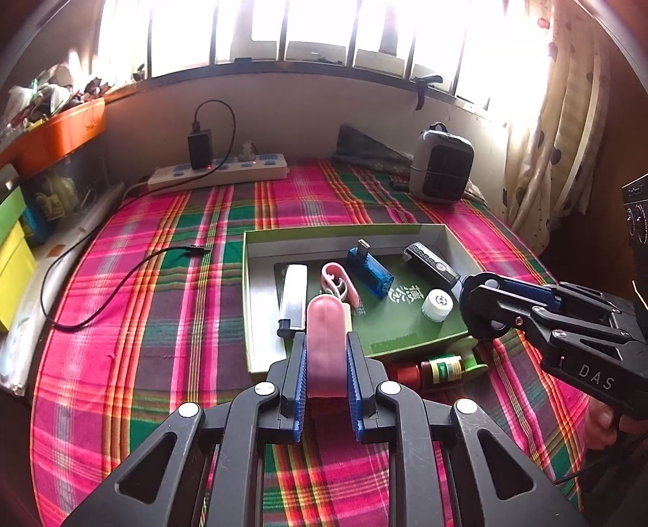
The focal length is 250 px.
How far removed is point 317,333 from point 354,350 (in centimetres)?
1.9

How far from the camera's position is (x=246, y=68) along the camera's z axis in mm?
338

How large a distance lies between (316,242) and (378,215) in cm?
14.0

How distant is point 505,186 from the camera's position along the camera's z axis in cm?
48.0

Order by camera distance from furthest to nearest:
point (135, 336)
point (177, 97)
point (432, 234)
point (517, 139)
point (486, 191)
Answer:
point (486, 191)
point (517, 139)
point (177, 97)
point (432, 234)
point (135, 336)

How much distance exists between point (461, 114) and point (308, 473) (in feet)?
2.42

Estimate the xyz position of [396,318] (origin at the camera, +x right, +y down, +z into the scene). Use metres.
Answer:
(0.068, 0.039, 0.221)

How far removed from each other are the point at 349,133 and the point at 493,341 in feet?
1.51

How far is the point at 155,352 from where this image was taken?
16.8 cm

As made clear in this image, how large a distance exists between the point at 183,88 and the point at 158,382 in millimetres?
500

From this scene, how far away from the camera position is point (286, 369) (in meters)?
0.09

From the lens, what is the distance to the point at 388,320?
22.0cm

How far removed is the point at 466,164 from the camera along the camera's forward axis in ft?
1.17

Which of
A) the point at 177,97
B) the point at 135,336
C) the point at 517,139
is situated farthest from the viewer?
the point at 517,139

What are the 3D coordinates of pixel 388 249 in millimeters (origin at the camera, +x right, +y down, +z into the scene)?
(77, -31, 287)

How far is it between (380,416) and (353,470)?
0.10 metres

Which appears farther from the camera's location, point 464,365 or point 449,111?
point 449,111

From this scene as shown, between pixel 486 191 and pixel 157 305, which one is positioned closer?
pixel 157 305

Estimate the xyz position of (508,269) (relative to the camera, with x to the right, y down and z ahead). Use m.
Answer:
(0.284, -0.010, 0.306)

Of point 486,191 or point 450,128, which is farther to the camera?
point 486,191

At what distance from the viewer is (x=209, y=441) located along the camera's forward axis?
63mm

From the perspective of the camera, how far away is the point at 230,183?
38.6 centimetres

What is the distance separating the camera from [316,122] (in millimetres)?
448
